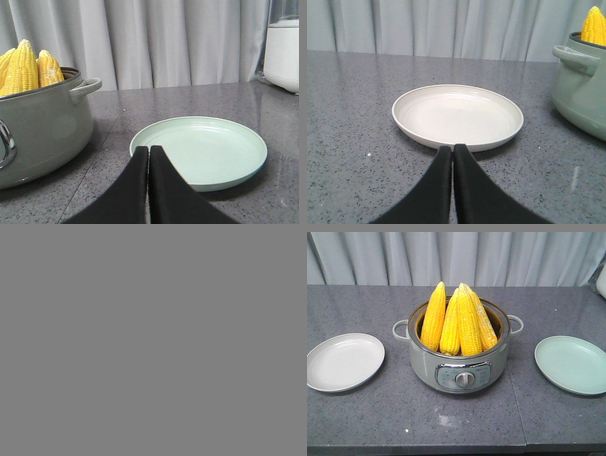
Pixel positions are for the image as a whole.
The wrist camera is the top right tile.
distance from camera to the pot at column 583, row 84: 0.327 metres
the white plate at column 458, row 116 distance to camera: 0.376 metres
